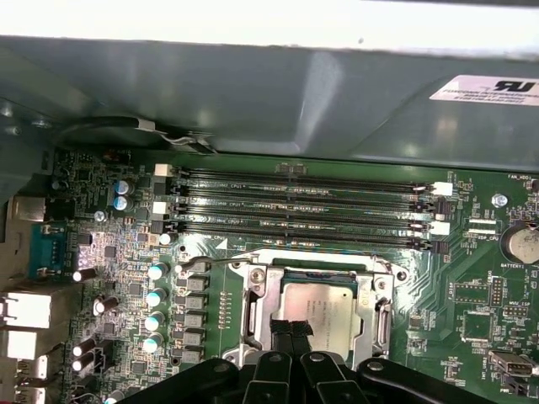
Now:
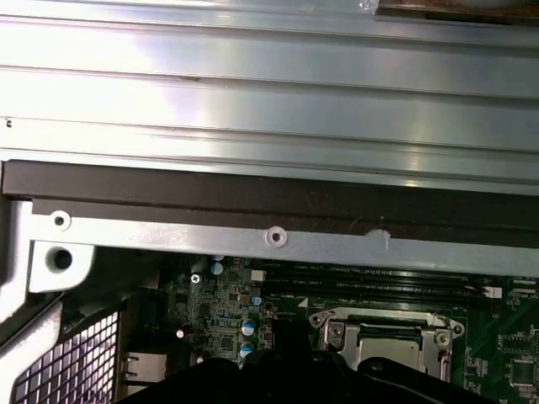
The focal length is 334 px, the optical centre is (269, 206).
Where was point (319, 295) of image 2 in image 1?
[240, 236]
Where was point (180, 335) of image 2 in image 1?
[77, 278]
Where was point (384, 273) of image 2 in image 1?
[315, 209]
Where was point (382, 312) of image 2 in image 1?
[313, 255]
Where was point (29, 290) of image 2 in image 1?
out of view
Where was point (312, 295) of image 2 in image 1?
[232, 236]
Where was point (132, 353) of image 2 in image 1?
[12, 294]
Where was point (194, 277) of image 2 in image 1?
[98, 214]
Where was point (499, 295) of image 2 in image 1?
[447, 232]
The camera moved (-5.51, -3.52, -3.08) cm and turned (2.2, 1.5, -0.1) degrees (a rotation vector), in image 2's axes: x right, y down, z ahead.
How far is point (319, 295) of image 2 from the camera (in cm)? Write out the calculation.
Match in image 1: (240, 236)
Lens distortion: small
With the camera's turn undone = (240, 236) rotated by (-2.2, -1.5, 0.1) degrees = (231, 249)
Disparity in x = 231 - 319 = -88 px
Pixels from centre = 231 - 269 = -38 px
Depth = (focal length * move right - pixels from centre * move ahead) / disparity = (334 * (-5.51) - (-38) * (-3.08)) / (-88) = (-1840.34 - 117.04) / (-88) = -1957.38 / (-88) = 22.2 cm
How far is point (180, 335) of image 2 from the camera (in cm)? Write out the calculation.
Match in image 1: (77, 278)
Lens distortion: small
With the camera's turn undone = (77, 278) rotated by (-2.2, -1.5, 0.1) degrees = (63, 292)
Disparity in x = 63 - 180 = -117 px
Pixels from centre = 63 - 269 = -206 px
Depth = (focal length * move right - pixels from centre * move ahead) / disparity = (334 * (-5.51) - (-206) * (-3.08)) / (-117) = (-1840.34 - 634.48) / (-117) = -2474.82 / (-117) = 21.2 cm
